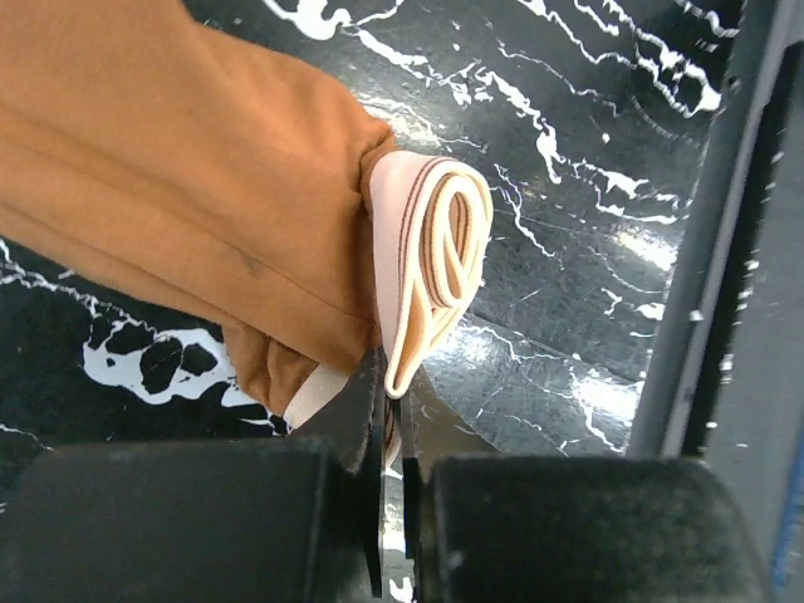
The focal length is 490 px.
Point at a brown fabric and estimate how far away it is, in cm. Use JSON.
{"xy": [189, 162], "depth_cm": 12.1}
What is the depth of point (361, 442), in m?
0.085
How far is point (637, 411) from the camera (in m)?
0.210
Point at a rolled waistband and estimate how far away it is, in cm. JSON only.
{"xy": [434, 263], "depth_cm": 11.4}
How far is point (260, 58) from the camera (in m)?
0.138
